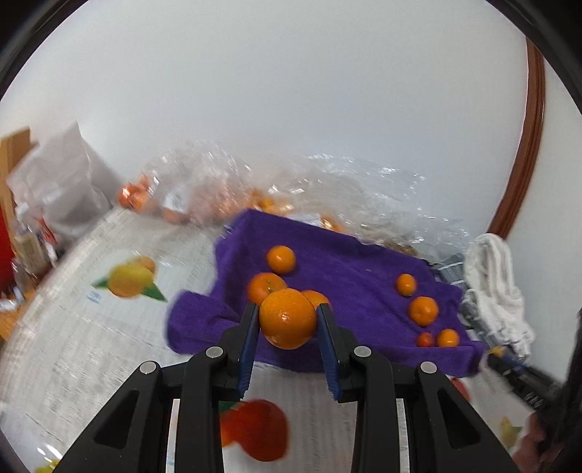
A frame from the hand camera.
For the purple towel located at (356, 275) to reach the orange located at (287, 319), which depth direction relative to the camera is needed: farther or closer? closer
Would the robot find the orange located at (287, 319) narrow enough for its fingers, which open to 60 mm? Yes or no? yes
